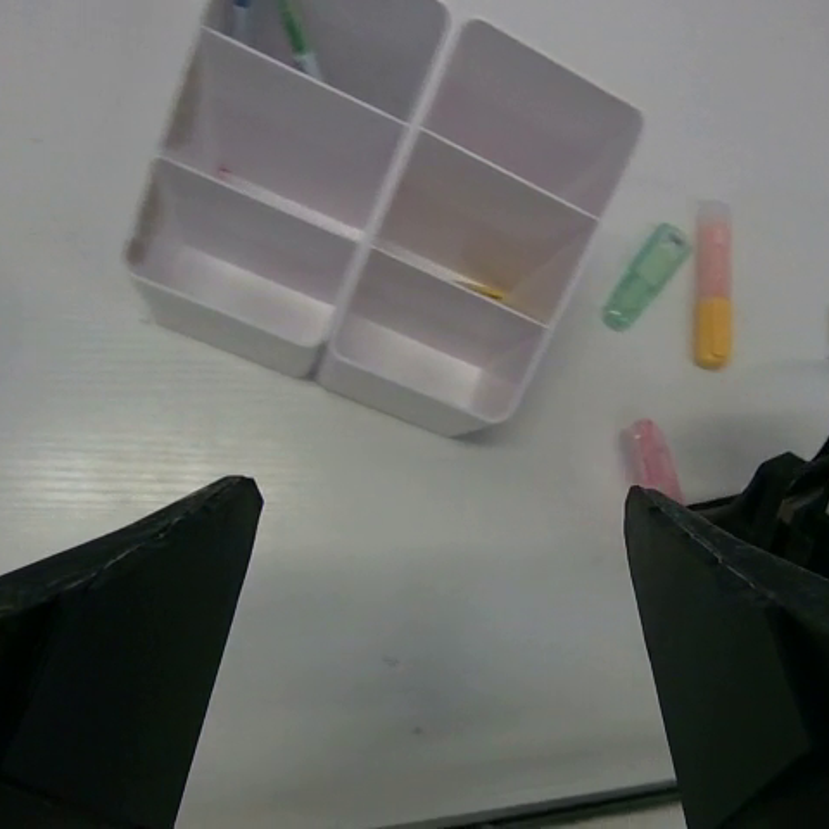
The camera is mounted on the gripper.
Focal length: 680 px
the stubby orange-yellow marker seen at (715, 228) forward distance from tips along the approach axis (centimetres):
32.0
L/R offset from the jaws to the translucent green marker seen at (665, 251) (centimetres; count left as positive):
-13.8
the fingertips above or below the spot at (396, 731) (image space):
above
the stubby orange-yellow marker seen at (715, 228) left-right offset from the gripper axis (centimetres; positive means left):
-17.7
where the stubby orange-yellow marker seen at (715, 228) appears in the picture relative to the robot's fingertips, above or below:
above
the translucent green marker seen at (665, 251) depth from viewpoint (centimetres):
45.2
